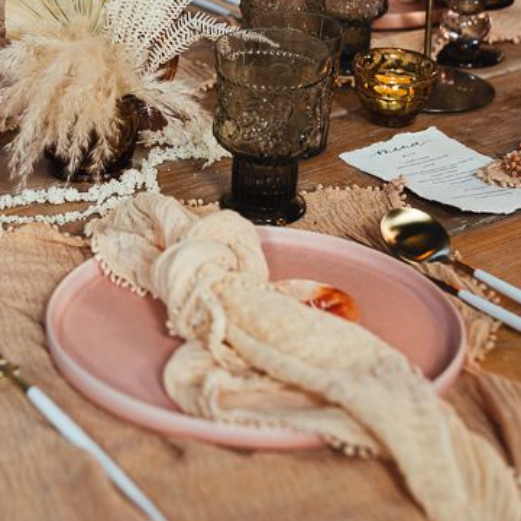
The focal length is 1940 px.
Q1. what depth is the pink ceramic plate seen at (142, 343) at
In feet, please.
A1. 4.0 feet

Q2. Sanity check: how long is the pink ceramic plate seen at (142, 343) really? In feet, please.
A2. 0.8 feet

